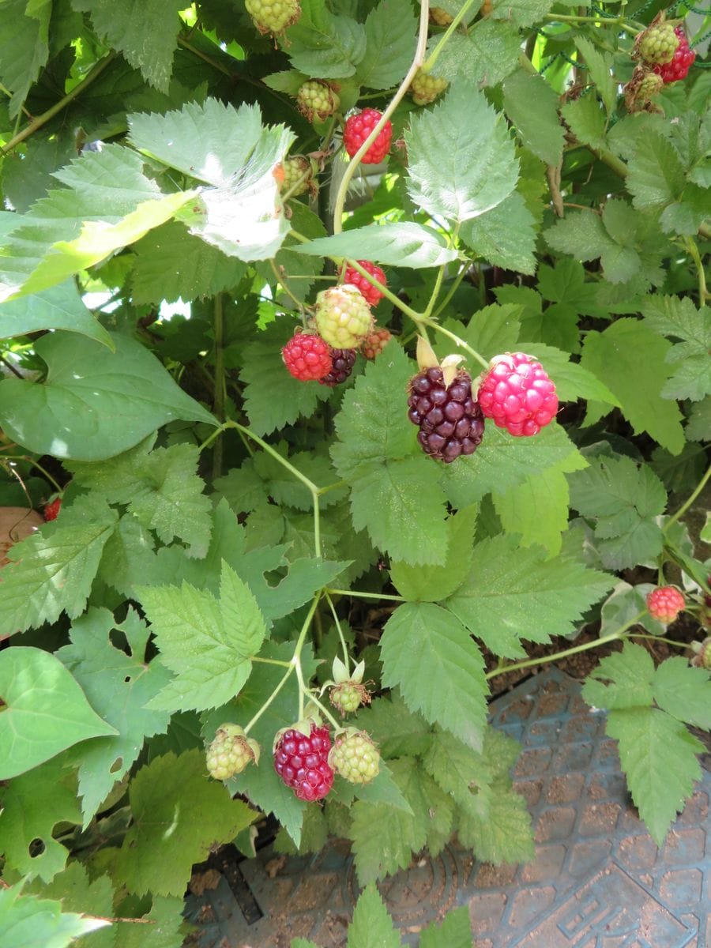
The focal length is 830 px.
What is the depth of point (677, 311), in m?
0.318
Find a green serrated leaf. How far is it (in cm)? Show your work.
Position in the image: (389, 465)
Endpoints: (366, 366), (412, 562)
Apparent size = √((412 - 366)² + (562 - 366)²) = 201 px
True size ≈ 5.9 cm
Depth = focal length · true size / apparent size = 830 · 5.9 / 201 = 24.4 cm
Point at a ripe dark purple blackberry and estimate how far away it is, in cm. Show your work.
Position in the image: (445, 414)
Endpoints: (427, 369), (460, 454)
Apparent size = √((460 - 427)² + (454 - 369)²) = 91 px
True size ≈ 2.2 cm
Depth = focal length · true size / apparent size = 830 · 2.2 / 91 = 20.1 cm
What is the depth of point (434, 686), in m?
0.250
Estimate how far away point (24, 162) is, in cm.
27.7
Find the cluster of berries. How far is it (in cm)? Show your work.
Position in the image: (307, 746)
Endpoints: (208, 769), (368, 735)
Apparent size = √((368 - 208)² + (769 - 735)²) = 164 px
True size ≈ 4.4 cm
Depth = focal length · true size / apparent size = 830 · 4.4 / 164 = 22.3 cm
